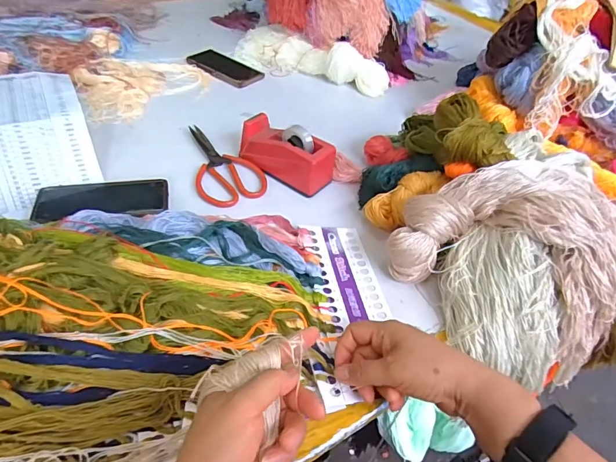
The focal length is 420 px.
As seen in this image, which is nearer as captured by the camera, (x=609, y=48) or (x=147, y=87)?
(x=609, y=48)

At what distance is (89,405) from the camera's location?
368 mm

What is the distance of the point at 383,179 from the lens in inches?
23.10

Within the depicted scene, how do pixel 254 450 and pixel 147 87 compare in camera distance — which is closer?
pixel 254 450

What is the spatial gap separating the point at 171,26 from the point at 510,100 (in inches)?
31.41

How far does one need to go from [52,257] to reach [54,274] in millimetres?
23

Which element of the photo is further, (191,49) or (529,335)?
(191,49)

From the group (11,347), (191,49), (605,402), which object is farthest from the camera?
(605,402)

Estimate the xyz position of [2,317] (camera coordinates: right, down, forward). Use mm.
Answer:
(-276, 78, 379)

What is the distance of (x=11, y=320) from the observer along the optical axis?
0.382m

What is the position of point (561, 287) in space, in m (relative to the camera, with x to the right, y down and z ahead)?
(0.282, 0.063, 0.467)

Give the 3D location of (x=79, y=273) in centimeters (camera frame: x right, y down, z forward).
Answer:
(-22.5, 4.2, 41.4)

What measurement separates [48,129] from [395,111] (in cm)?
61.8

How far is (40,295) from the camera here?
0.391 meters

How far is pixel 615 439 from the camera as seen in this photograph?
113.6 cm

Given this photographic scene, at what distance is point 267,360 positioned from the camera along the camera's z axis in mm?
338

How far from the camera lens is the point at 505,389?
1.134ft

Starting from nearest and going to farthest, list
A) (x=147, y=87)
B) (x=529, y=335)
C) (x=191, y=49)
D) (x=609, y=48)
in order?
(x=529, y=335) → (x=609, y=48) → (x=147, y=87) → (x=191, y=49)

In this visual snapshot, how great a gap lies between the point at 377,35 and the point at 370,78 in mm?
123

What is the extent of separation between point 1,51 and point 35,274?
59.7 centimetres

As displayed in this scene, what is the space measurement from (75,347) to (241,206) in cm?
28.9

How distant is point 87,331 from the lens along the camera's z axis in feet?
1.307

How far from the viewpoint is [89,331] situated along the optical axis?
1.309 ft
